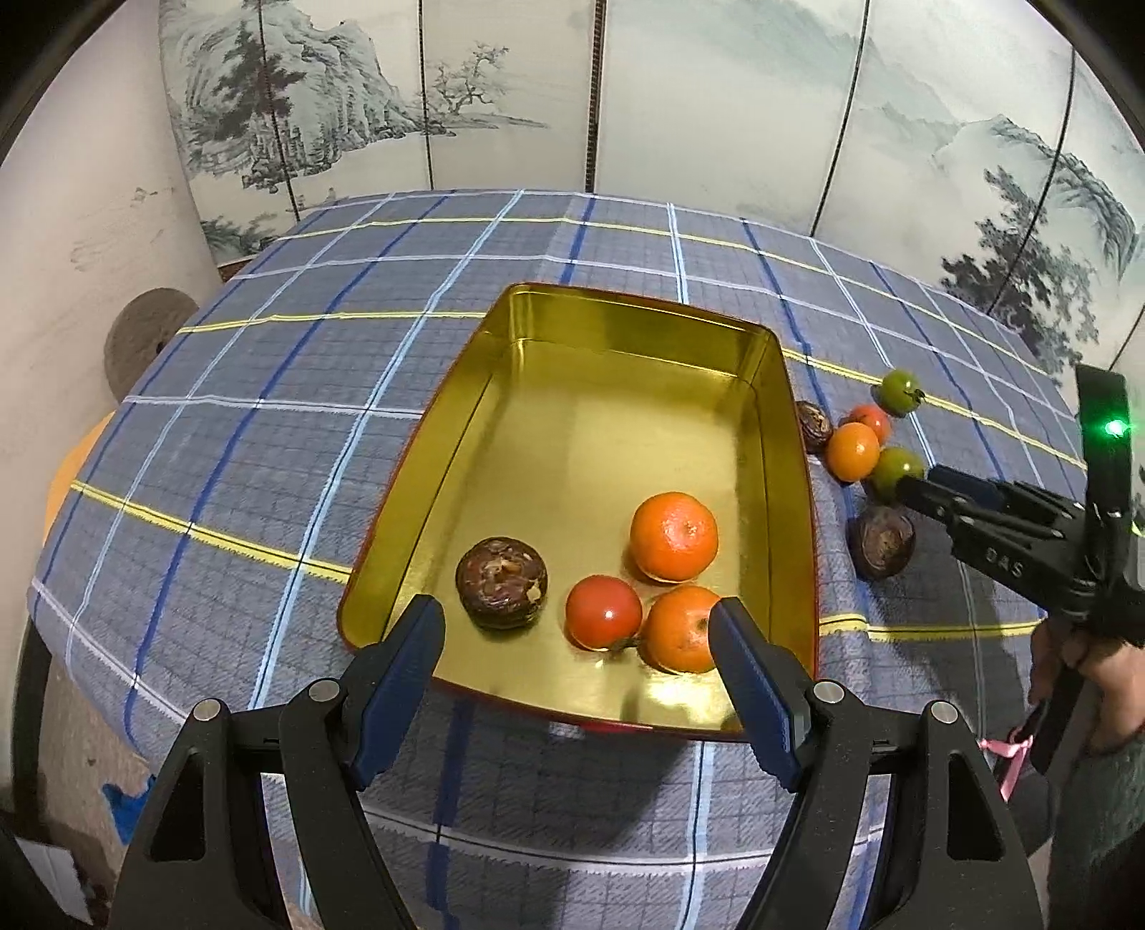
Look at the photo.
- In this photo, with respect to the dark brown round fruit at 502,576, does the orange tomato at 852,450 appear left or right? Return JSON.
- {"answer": "right"}
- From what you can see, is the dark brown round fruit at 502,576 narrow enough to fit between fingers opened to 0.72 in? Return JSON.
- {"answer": false}
